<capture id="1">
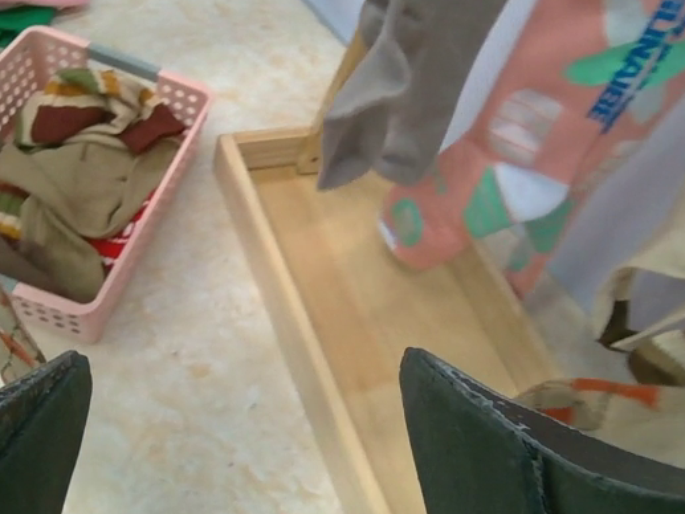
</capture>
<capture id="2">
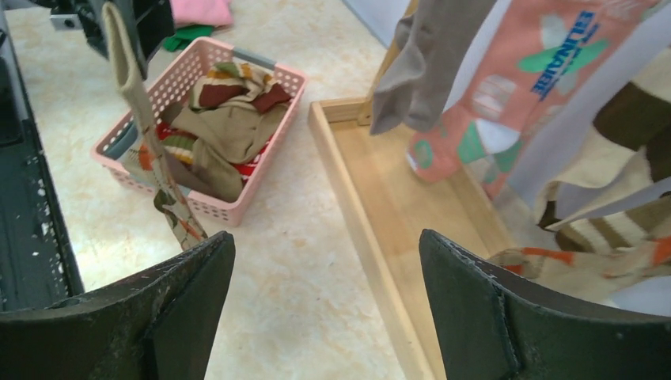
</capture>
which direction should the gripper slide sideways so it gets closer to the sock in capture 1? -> right
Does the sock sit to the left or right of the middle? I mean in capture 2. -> right
